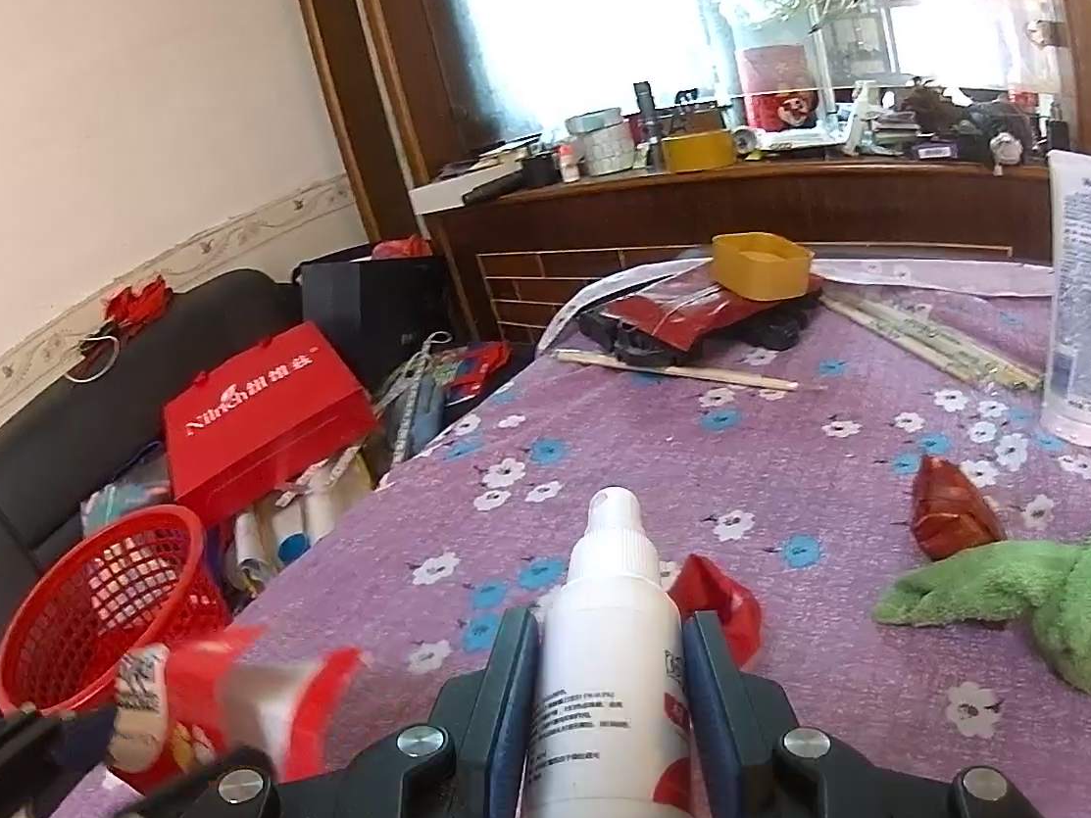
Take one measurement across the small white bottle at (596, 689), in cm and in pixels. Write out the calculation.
Physical size ≈ 2.4 cm
Opposite edges: (537, 689), (683, 689)
Size in pixels = 683 - 537 = 146 px
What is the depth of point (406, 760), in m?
0.071
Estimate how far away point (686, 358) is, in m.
0.425
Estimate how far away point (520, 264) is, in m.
1.089
